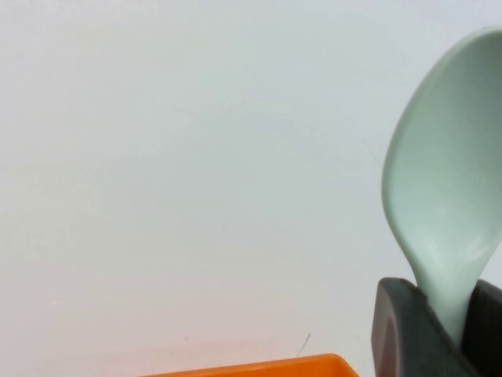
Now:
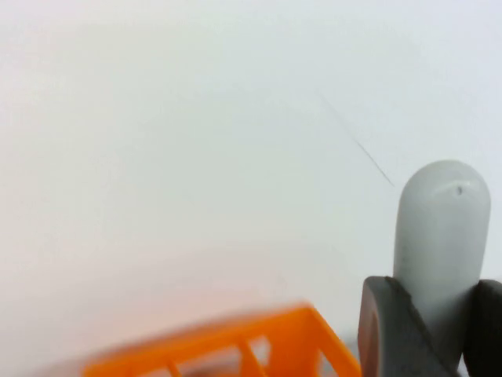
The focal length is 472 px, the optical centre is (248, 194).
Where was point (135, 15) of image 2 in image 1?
[203, 37]
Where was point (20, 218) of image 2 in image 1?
[60, 225]
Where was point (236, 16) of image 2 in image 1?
[292, 52]
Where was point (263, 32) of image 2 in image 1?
[315, 72]
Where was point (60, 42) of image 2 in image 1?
[133, 51]
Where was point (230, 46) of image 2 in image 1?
[284, 81]
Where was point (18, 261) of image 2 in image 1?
[48, 273]
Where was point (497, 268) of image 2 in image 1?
out of view
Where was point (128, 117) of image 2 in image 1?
[181, 134]
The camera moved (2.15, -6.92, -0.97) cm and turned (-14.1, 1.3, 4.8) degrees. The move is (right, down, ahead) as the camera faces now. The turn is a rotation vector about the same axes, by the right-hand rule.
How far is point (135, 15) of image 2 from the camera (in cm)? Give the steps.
In image 1: (203, 37)
Lens distortion: small
Without the rotation = (203, 37) rotated by (14.1, -1.3, -4.8) degrees = (166, -102)
Disparity in y = -102 - 15 = -117 px
Pixels from centre = -102 - 194 = -296 px
Depth = (focal length · move down - pixels from centre · move ahead) / disparity = (472 · (-6.92) - (-296) · (-0.97)) / (-117) = (-3266.24 - 287.12) / (-117) = -3553.36 / (-117) = 30.4 cm
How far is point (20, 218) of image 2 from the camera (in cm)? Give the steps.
In image 1: (60, 225)
Lens distortion: small
Without the rotation = (60, 225) rotated by (14.1, -1.3, -4.8) degrees = (44, 124)
Disparity in y = 124 - 218 = -94 px
Pixels from centre = 124 - 194 = -70 px
Depth = (focal length · move down - pixels from centre · move ahead) / disparity = (472 · (-6.92) - (-70) · (-0.97)) / (-94) = (-3266.24 - 67.9) / (-94) = -3334.14 / (-94) = 35.5 cm
